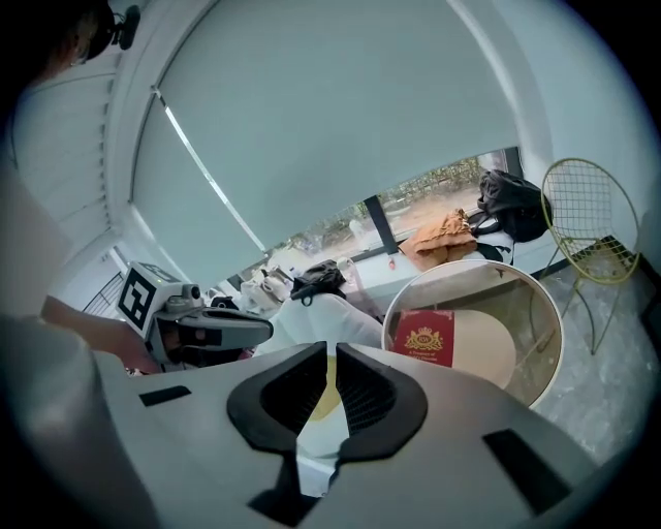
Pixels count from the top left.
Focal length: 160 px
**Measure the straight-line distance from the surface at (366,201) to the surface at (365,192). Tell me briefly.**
~8 cm

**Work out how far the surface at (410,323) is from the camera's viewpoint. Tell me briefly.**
It's roughly 44 cm from the lens.

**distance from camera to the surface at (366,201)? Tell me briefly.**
That's 81 cm.

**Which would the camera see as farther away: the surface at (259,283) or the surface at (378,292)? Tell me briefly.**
The surface at (259,283) is deeper.

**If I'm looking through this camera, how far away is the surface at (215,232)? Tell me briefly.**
Around 114 cm.

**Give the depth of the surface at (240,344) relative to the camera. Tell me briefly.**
Approximately 15 cm.

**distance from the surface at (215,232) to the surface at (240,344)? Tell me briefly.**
Approximately 139 cm.

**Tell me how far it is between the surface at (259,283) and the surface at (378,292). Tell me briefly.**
Estimated: 86 cm.

